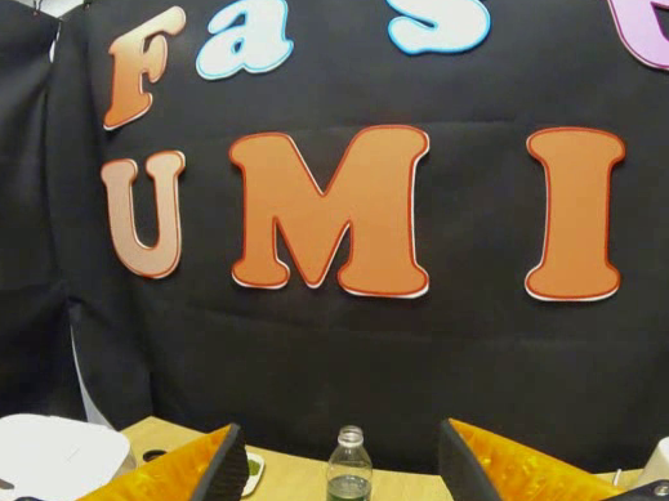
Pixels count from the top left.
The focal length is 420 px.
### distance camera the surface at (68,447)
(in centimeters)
About 39.1 cm

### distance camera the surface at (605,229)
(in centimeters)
About 54.1 cm

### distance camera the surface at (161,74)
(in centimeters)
About 79.1 cm

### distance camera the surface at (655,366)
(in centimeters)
About 51.1 cm

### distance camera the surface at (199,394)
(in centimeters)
About 81.4 cm

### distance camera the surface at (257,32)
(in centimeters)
About 70.4 cm

